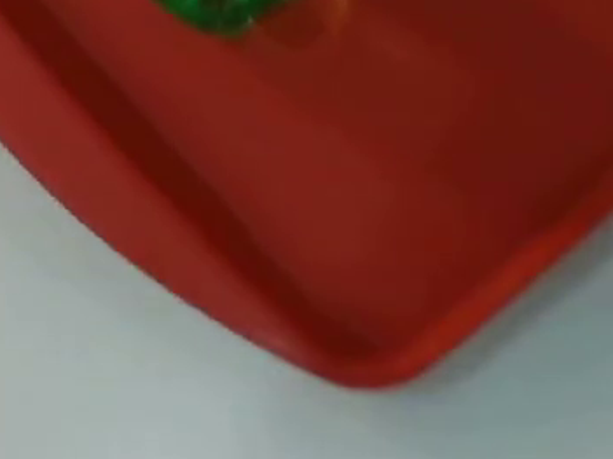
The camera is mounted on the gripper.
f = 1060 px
distance camera to pixel 28,219 - 32.5cm.
spatial distance pixel 212,424 to pixel 112,360 - 3.5cm.
est. distance pixel 168,376 to pixel 451,32 - 13.3cm.
pixel 168,376 depth from viewpoint - 30.7cm.
camera-to-pixel 112,360 distance - 31.0cm.
point-to-point distance pixel 444,390–pixel 28,219 - 13.5cm.
